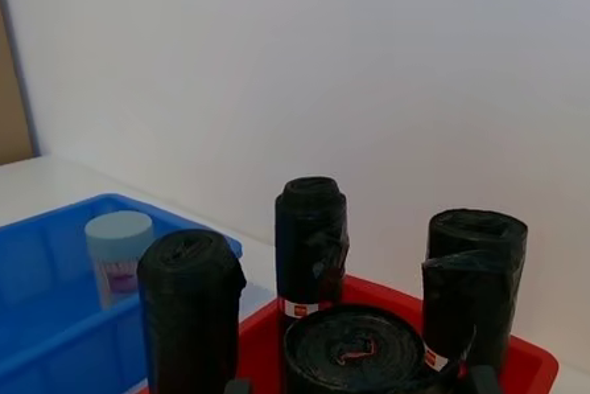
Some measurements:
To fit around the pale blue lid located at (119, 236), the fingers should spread 4.7 cm.
